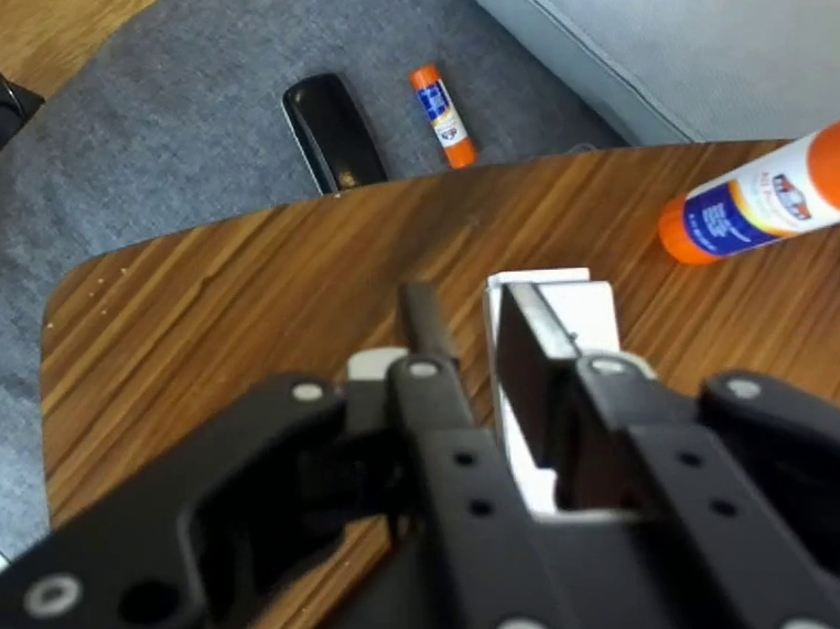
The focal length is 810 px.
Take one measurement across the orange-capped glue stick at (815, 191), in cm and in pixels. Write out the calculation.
Physical size ≈ 2.6 cm
Endpoints: (799, 140), (827, 226)
Size in pixels = √((827 - 799)² + (226 - 140)²) = 90 px
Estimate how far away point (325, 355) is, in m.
0.276
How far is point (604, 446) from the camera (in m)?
0.109
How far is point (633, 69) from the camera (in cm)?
72.5
